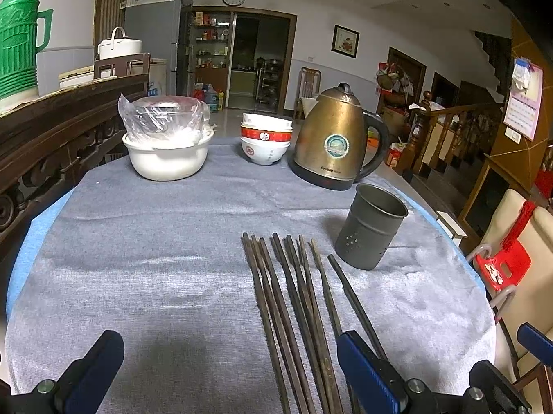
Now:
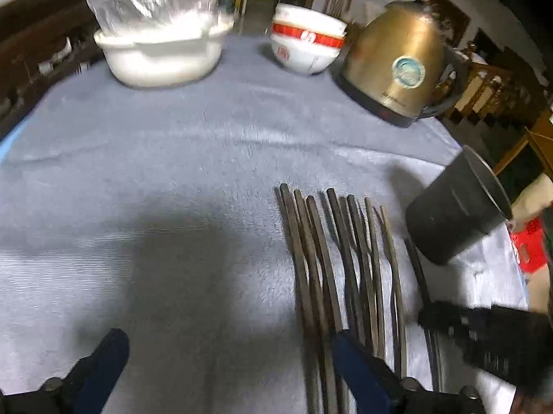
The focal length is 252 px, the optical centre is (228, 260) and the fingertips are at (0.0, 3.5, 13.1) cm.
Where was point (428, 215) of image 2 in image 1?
[345, 237]
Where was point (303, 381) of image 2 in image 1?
[266, 343]
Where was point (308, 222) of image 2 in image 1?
[260, 251]
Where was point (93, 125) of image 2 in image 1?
[124, 202]
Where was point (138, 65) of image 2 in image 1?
[153, 164]
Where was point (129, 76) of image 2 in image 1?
[146, 171]
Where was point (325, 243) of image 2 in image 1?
[271, 262]
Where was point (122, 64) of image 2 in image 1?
[141, 162]
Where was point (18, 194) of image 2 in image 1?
[74, 237]
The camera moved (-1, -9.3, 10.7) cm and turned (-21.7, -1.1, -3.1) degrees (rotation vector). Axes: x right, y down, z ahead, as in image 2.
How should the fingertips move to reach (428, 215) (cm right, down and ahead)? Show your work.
In image 1: (345, 237)
Lens distortion: too large to triangulate
Estimated depth: about 16.0 cm
Right of the camera: about 16.8 cm
Down from the camera: about -3.8 cm
From the fingertips = (right, down, depth) - fingertips = (16.8, -3.8, 16.0) - (0.0, 3.5, 13.1) = (16.8, -7.3, 2.9) cm
Would the fingertips close on that exact spot? no
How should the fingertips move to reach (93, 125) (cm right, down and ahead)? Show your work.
In image 1: (124, 202)
Lens distortion: too large to triangulate
Estimated depth: about 21.4 cm
Right of the camera: about -14.5 cm
Down from the camera: about -14.6 cm
From the fingertips = (right, down, depth) - fingertips = (-14.5, -14.6, 21.4) - (0.0, 3.5, 13.1) = (-14.5, -18.1, 8.3) cm
Would the fingertips close on that exact spot? no
